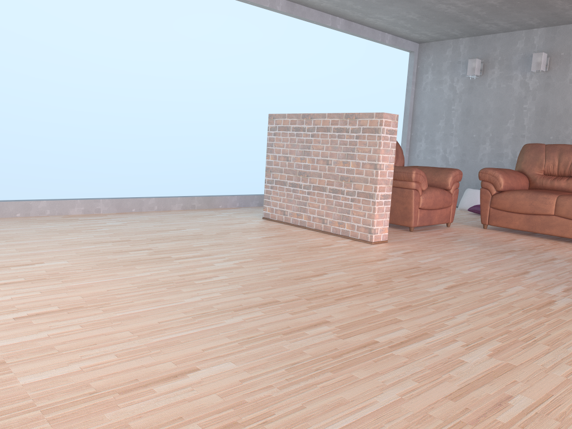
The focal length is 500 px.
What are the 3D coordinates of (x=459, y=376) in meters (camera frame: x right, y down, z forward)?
(0.60, 0.56, 1.70)

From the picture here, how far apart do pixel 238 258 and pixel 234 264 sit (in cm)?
16

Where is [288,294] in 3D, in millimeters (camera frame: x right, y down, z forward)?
(13, 406, 2529)

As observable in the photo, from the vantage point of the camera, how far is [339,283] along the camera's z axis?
2791mm

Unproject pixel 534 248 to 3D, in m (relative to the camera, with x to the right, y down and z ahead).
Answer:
(2.17, 0.29, 4.32)

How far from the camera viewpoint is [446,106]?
24.5 ft

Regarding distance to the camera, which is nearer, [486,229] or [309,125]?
[309,125]

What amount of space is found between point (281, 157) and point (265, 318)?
2.83 m

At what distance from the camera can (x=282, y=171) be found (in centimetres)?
481

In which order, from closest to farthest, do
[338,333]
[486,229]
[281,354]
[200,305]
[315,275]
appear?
1. [281,354]
2. [338,333]
3. [200,305]
4. [315,275]
5. [486,229]

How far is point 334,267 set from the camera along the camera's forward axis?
3168 mm

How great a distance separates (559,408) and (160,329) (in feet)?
4.62

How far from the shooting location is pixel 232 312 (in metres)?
2.20

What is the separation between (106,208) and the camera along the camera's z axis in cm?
479

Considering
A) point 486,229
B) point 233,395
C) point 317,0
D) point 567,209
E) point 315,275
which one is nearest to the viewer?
point 233,395

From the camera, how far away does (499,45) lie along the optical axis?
6.84 meters

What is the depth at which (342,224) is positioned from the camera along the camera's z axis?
14.0ft

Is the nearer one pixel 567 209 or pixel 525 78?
pixel 567 209

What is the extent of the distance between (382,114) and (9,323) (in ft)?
9.69

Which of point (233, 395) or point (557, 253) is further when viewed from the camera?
point (557, 253)

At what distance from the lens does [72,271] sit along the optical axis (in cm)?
271

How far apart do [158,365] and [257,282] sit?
1095 millimetres

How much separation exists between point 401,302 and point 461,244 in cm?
203
